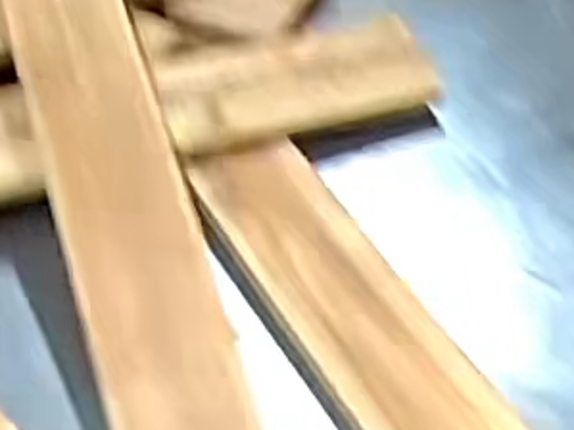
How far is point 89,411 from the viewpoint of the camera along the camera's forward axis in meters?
0.65

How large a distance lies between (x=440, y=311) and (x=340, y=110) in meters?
0.18

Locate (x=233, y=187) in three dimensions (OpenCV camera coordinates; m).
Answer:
(-0.034, -0.018, 0.748)

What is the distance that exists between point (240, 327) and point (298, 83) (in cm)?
21.6

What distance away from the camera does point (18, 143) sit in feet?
2.47

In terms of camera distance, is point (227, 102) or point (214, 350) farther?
point (227, 102)

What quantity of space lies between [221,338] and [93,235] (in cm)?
9.3

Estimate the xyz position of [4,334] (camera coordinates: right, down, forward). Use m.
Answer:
(-0.163, 0.069, 0.688)

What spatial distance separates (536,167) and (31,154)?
1.123ft

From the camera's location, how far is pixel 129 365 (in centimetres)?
63.9

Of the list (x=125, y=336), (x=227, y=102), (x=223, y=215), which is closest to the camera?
(x=125, y=336)

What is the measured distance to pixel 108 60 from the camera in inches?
29.30

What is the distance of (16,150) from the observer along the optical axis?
749 millimetres

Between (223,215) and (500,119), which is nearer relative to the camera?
(223,215)

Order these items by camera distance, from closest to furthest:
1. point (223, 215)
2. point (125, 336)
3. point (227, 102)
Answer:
point (125, 336), point (223, 215), point (227, 102)

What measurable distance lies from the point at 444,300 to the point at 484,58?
18.0 cm

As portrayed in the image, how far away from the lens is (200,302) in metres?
0.68

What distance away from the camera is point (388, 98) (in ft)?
2.74

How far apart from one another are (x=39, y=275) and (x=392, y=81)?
286mm

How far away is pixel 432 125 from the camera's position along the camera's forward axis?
0.83 meters

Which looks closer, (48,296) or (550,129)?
(48,296)

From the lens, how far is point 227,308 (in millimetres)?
679

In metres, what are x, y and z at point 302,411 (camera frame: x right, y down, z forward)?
(0.008, 0.106, 0.645)
